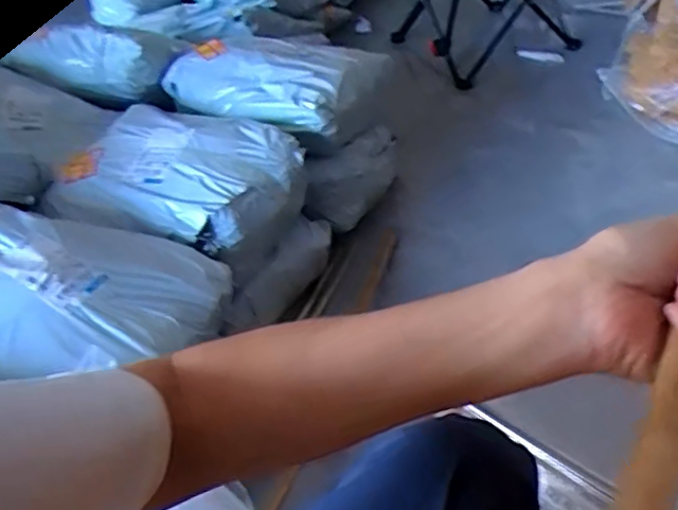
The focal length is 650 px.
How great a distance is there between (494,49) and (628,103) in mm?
340

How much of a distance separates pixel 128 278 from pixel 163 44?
92.5cm

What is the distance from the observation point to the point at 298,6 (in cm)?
180.5

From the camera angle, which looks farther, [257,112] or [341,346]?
[257,112]

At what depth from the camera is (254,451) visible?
0.346 metres

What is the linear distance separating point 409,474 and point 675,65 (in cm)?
130.2

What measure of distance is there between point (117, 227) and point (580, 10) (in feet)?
4.694

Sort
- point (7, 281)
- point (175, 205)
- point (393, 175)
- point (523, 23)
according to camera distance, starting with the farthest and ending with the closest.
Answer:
point (523, 23) → point (393, 175) → point (175, 205) → point (7, 281)

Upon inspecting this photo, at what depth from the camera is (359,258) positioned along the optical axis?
1.317 metres

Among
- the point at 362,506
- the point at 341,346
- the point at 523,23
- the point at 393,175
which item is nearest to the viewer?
the point at 341,346

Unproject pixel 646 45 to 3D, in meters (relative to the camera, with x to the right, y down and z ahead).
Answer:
(0.672, -0.458, 1.425)

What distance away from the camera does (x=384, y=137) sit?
1.308m

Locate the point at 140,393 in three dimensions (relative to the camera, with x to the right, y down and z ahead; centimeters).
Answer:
(-10.6, 7.4, 34.7)

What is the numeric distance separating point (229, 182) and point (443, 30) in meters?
0.772

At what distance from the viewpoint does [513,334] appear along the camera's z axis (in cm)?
30.6

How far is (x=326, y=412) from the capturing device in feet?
1.100

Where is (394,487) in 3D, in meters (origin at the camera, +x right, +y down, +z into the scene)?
(0.039, 0.163, 0.458)

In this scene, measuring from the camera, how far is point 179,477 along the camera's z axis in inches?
13.95

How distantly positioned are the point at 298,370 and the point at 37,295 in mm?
609

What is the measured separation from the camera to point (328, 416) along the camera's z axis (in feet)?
1.101

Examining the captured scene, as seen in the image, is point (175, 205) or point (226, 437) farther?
point (175, 205)

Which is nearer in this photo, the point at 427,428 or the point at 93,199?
the point at 427,428

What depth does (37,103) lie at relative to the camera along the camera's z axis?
4.401ft
